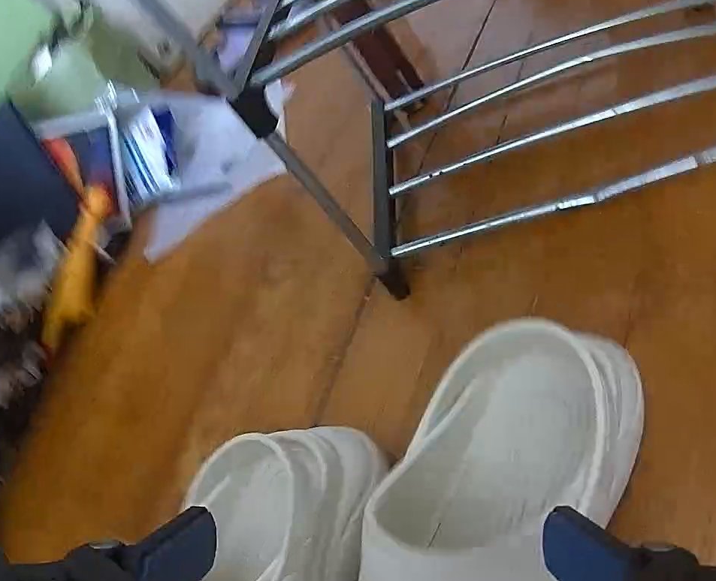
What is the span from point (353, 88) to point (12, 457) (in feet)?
2.067

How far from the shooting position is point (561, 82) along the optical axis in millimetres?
462

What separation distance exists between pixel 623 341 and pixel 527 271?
0.087 meters

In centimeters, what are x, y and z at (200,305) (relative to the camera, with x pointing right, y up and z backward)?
(-15.7, -1.2, -54.5)

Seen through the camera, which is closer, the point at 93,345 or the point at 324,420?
the point at 324,420

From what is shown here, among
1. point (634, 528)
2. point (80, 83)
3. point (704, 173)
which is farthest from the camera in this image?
point (80, 83)

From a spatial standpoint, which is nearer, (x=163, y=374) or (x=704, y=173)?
(x=704, y=173)

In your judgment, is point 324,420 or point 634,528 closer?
point 634,528

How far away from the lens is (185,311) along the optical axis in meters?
0.553

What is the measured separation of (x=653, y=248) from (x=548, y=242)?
0.074 m

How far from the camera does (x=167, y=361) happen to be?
522mm

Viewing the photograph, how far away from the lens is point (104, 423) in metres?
0.524

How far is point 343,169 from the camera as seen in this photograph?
1.801 feet

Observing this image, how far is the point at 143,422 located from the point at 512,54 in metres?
0.504

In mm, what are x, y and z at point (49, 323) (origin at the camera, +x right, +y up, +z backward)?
(-415, -31, -671)

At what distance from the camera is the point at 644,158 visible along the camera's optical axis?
36.7 cm

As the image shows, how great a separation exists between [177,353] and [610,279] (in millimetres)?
390

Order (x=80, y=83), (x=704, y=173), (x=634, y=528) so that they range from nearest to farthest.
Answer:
(x=634, y=528) < (x=704, y=173) < (x=80, y=83)

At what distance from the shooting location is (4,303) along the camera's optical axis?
590 mm

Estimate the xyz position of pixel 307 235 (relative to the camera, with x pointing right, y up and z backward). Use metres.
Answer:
(-0.046, 0.051, -0.516)

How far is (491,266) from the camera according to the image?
15.11 inches

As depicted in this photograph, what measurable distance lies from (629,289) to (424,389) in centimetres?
14.6

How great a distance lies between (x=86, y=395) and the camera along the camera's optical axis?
57.2 cm
